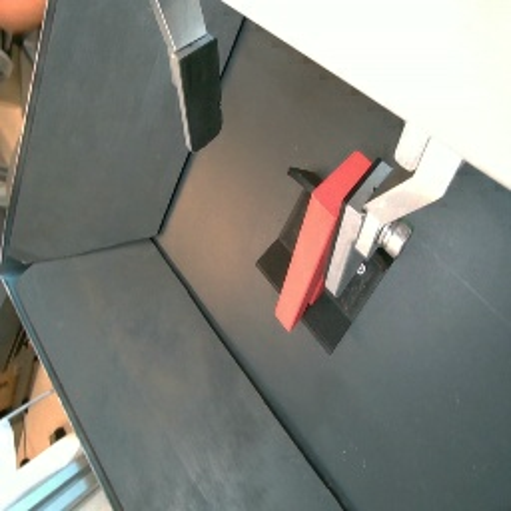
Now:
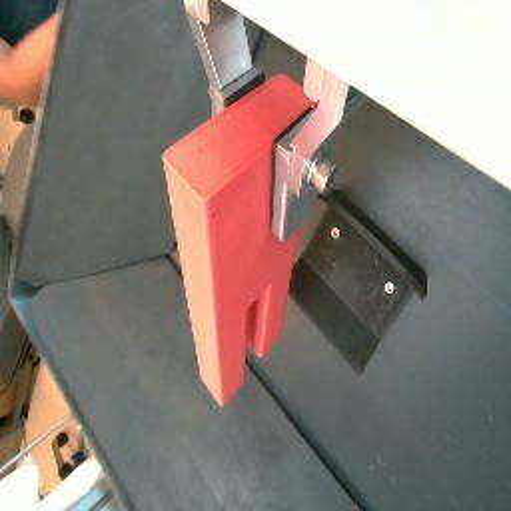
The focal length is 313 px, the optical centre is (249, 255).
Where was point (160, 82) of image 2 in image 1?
[145, 66]
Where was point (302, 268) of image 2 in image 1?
[278, 249]
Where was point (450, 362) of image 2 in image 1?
[419, 344]
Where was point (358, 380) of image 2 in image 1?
[328, 360]
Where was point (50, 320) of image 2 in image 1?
[37, 296]
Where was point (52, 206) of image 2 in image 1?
[41, 184]
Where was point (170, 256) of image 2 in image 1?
[156, 240]
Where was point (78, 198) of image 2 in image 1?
[66, 178]
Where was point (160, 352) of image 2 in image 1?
[141, 331]
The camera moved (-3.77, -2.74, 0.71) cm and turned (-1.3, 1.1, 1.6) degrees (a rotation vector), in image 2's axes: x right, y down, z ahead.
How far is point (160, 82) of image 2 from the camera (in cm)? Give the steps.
Match in image 1: (145, 66)
Lens distortion: small, but non-square pixels can throw off triangulation
Estimated depth ≈ 39.5 cm
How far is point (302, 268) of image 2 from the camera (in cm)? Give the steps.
Match in image 1: (278, 249)
Lens distortion: small
Corrected for the turn = (278, 249) rotated by (1.3, -1.1, -1.6) degrees = (272, 241)
Shift in x = 272 − 302 = -30 px
Pixels from centre = 272 − 249 = 23 px
Depth = (focal length × move right − pixels from centre × move ahead) ÷ shift = (313 × (-3.77) − 23 × 0.71) ÷ (-30) = (-1180.01 − 16.33) ÷ (-30) = -1196.34 ÷ (-30) = 39.9 cm
